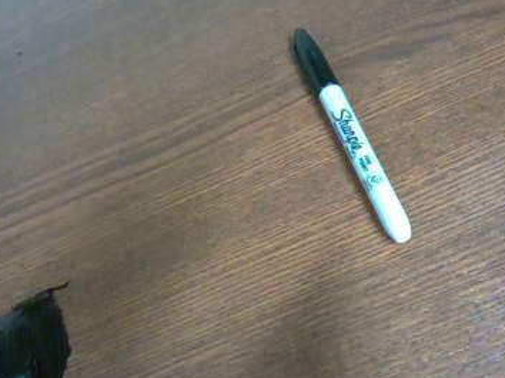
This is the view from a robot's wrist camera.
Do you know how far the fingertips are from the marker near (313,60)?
roughly 173 mm
